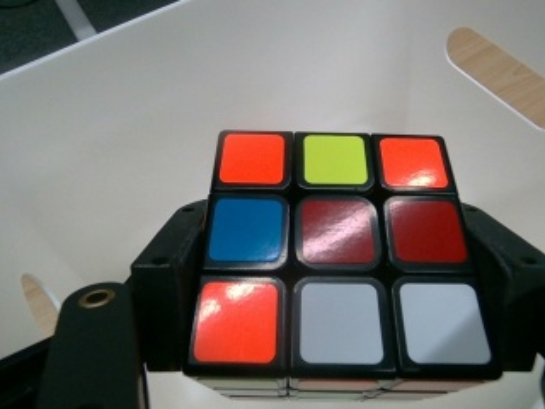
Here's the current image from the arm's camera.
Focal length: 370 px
Q1. is the puzzle cube at [339, 254] closer than 12 cm to the camera
Reply YES or NO.
A1. YES

Q2. i need the depth for the point at [60, 275]
A2. 18.1 cm

Q3. Does the point at [465, 150] or the point at [133, 77] sit farther from the camera?
A3. the point at [465, 150]

Q4. How far off is the point at [130, 309] from whoever took this picture?
A4. 6.5 cm

